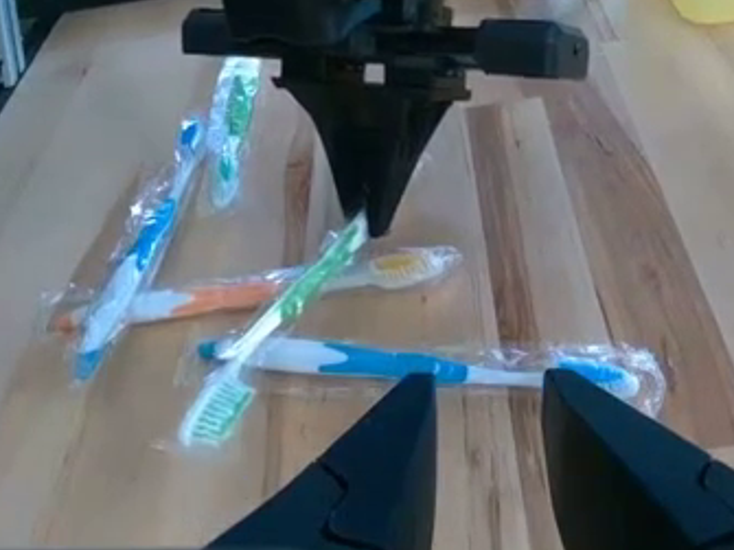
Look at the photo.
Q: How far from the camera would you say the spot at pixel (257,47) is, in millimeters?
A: Roughly 318 mm
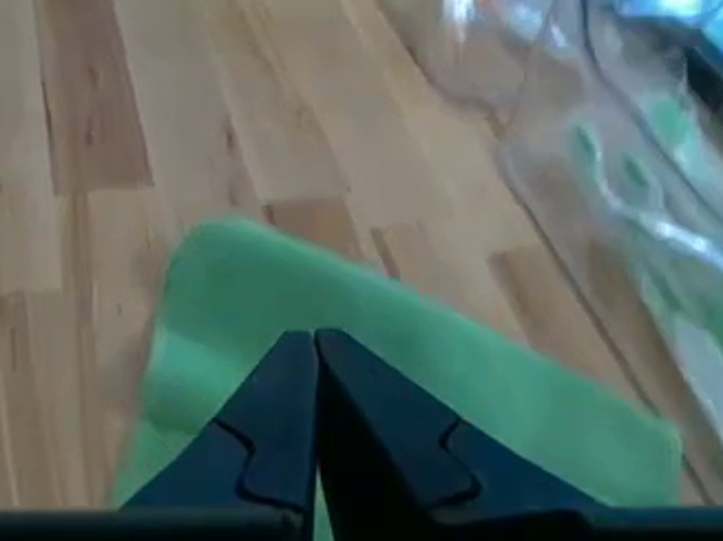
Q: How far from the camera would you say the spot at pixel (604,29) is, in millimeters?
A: Roughly 449 mm
